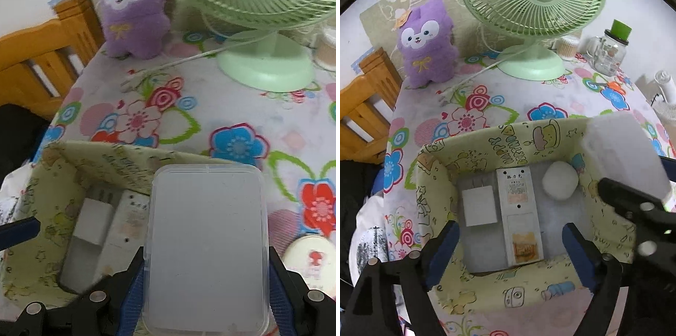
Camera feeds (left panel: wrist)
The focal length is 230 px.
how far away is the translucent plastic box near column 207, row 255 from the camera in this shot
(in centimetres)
9.1 centimetres

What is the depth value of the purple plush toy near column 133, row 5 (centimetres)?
31.1 centimetres

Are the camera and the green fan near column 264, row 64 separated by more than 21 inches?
No

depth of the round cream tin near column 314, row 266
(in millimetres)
184 millimetres

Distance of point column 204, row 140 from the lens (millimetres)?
288 millimetres

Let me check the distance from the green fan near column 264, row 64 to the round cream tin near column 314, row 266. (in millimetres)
302 millimetres

